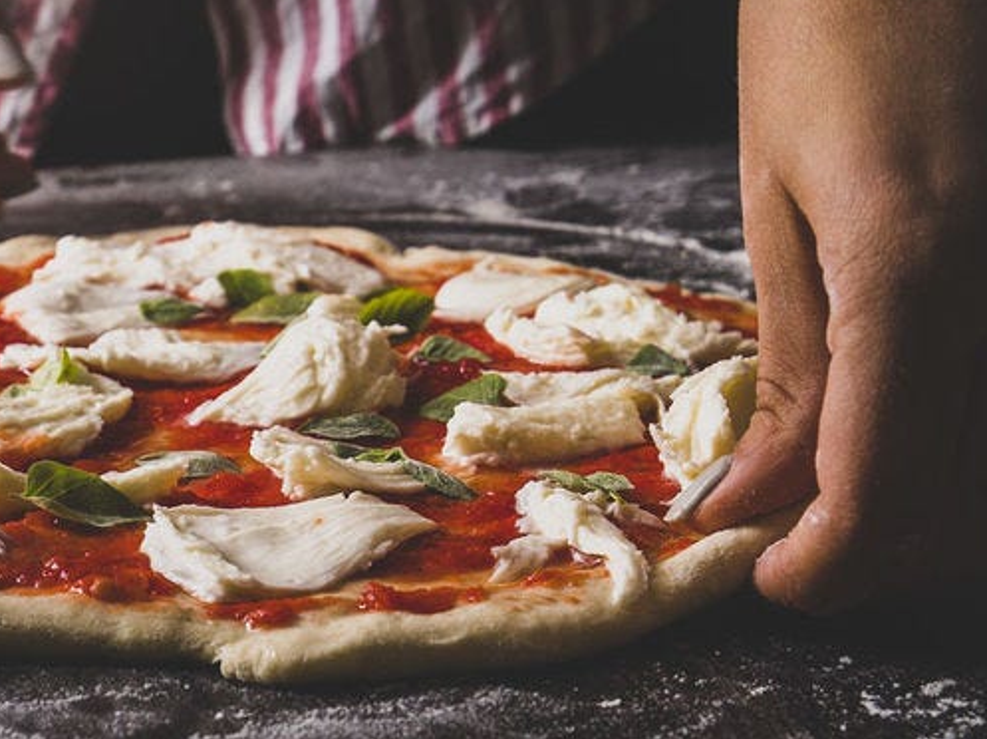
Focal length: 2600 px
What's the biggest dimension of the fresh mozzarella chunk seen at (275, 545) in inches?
2.7 inches.
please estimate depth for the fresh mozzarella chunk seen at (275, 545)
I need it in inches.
24.3 inches.
